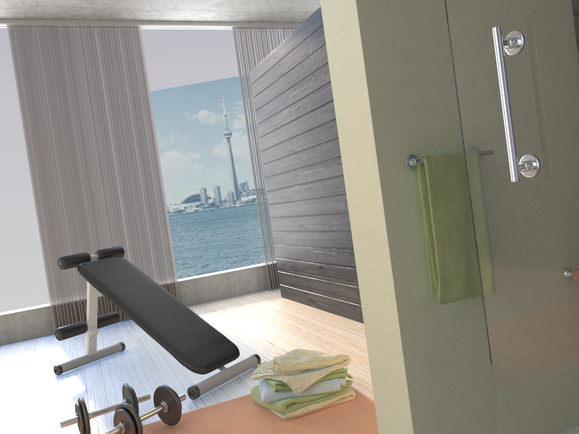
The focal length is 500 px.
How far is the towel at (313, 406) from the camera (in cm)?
225.7
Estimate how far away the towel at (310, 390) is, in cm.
227.9
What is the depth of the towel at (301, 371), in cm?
226.9
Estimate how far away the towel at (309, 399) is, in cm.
225.6
